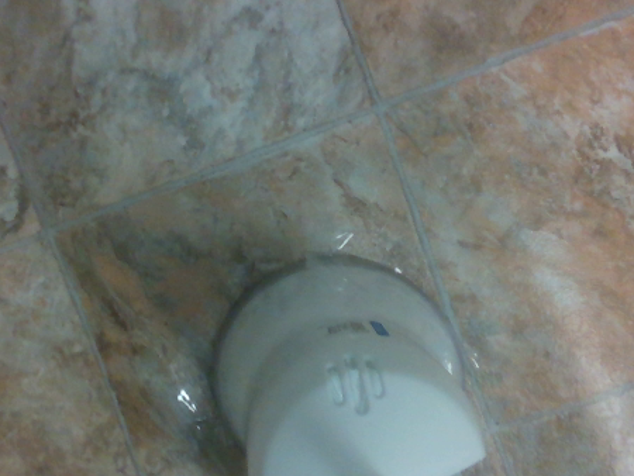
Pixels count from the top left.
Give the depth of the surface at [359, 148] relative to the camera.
In camera coordinates, the surface at [359, 148] has a depth of 0.462 m.
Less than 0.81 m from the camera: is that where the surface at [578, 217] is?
Yep.
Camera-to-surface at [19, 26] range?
The distance between the lens and the surface at [19, 26] is 0.447 m.
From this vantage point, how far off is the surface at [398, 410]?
The camera sees the surface at [398, 410] at a depth of 0.315 m.
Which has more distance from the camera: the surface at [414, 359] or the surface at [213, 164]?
Depth comparison of the surface at [213, 164] and the surface at [414, 359]: the farther is the surface at [213, 164].
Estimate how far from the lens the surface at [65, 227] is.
In this image, the depth of the surface at [65, 227] is roughly 0.462 m.
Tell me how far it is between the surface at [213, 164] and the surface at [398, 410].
distance from the surface at [213, 164] to the surface at [398, 410] is roughly 0.198 m
